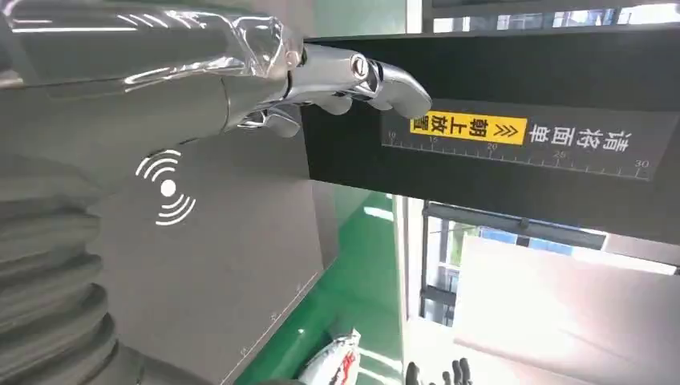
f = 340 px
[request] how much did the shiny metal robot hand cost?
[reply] Can't tell from a photo.
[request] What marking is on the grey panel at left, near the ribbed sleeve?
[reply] It has a white dot with curved arcs on two sides, like a wireless signal symbol.
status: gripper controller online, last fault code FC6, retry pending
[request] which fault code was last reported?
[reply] FC6
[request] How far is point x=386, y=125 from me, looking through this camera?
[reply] about 309 millimetres
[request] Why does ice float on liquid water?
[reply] Water expands as it freezes, so ice is less dense than the liquid.
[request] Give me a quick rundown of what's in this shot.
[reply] A shiny metallic robot hand reaches over grey and black equipment with printed rulers and Chinese text, with a green floor and bright windows behind.
